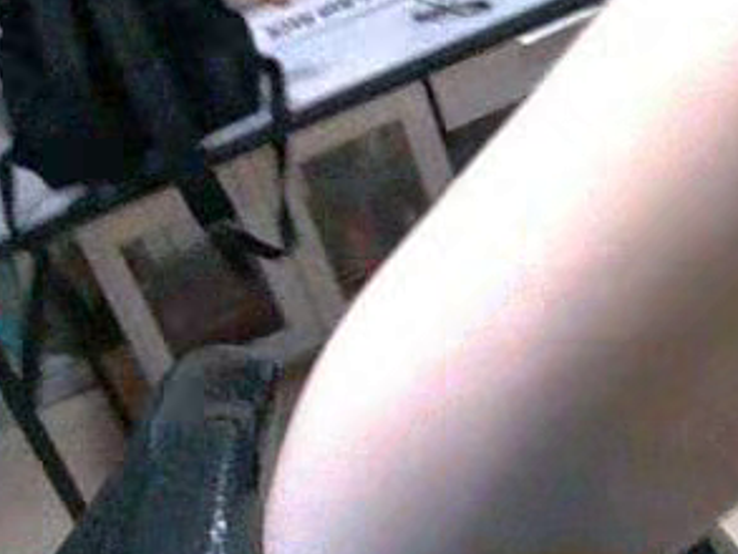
[request] What is the depth value of the grey table at column 331, row 64? Answer in a sentence.
[reply] That's 1.220 m.
[request] Straight-line distance, the spot at pixel column 263, row 520 to the grey table at column 331, row 64? Tell me briefly.
[reply] Somewhere around 1.188 m.
[request] Estimate the distance that separates the spot at pixel column 328, row 537 and the spot at pixel column 23, row 36. Tell me briefly.
[reply] approx 1.066 m
